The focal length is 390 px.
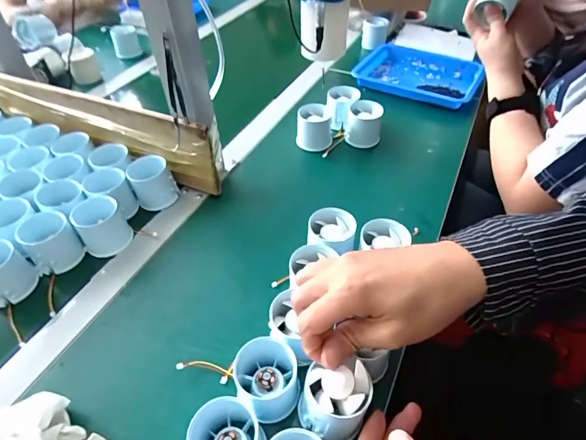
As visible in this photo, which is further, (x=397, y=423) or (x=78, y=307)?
(x=78, y=307)

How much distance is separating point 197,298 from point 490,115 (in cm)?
49.9

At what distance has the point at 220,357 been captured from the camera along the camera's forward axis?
36.9cm

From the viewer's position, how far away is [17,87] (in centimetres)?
57.9

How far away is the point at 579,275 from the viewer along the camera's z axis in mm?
295

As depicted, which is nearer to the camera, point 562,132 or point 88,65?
point 562,132

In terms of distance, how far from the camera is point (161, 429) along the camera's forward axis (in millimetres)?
334

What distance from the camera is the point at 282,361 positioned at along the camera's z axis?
1.155 feet

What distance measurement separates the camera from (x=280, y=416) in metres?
0.332

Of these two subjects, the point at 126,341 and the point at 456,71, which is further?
the point at 456,71

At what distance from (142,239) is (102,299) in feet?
0.289

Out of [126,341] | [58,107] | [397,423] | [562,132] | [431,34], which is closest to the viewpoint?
[397,423]

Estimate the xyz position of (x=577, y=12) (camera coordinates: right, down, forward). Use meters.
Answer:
(0.923, -0.671, 1.253)

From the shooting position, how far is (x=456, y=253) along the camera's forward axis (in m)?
0.286

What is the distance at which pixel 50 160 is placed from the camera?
0.524 m

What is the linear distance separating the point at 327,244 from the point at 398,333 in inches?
5.74

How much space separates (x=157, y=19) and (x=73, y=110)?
0.787ft

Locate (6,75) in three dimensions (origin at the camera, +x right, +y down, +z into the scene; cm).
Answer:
(-42.9, -21.6, 57.9)

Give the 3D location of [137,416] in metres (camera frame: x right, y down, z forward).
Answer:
(-0.137, 0.173, 0.341)

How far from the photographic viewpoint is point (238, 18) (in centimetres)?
129.6

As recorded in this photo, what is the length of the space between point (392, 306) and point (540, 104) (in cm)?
49.1

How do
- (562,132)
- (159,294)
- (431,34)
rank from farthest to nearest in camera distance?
(431,34), (562,132), (159,294)

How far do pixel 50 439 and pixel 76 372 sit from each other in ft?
0.220
